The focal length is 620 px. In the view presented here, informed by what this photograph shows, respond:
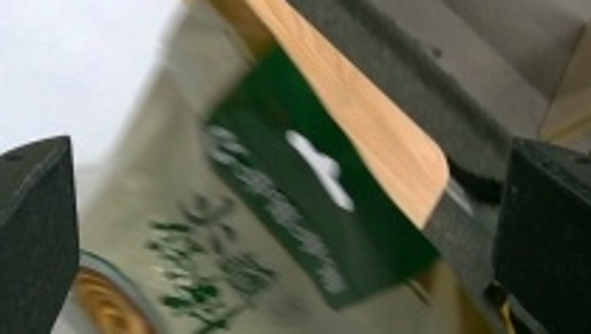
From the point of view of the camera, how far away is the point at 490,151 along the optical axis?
1447mm

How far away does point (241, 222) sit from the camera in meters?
0.207

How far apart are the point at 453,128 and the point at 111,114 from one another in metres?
1.185

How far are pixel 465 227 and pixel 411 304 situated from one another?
119.5 centimetres

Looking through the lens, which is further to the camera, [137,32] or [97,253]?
[137,32]

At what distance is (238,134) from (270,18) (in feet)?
0.883

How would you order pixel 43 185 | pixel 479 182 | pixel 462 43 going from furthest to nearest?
pixel 462 43
pixel 479 182
pixel 43 185

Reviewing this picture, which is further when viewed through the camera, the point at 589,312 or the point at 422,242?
the point at 422,242

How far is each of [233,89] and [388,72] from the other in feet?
4.106

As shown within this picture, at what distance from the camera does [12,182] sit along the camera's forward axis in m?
0.078

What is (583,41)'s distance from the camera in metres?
1.776

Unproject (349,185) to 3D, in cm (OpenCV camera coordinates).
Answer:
(1.5, 0.5, 17.6)

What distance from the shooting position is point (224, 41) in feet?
0.590

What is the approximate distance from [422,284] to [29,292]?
0.122 metres

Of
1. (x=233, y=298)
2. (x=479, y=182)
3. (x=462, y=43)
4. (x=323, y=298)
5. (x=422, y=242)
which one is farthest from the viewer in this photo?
(x=462, y=43)

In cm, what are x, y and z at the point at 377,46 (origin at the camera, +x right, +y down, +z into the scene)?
(18.4, -27.6, 141.5)

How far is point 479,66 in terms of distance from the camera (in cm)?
154.8

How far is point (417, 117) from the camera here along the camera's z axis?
4.547 feet

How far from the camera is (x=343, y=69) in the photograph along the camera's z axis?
0.457m

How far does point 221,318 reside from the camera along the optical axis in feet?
0.752

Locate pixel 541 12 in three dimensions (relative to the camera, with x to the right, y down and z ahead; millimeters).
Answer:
(689, -437, 1784)

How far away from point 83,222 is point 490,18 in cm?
159.5
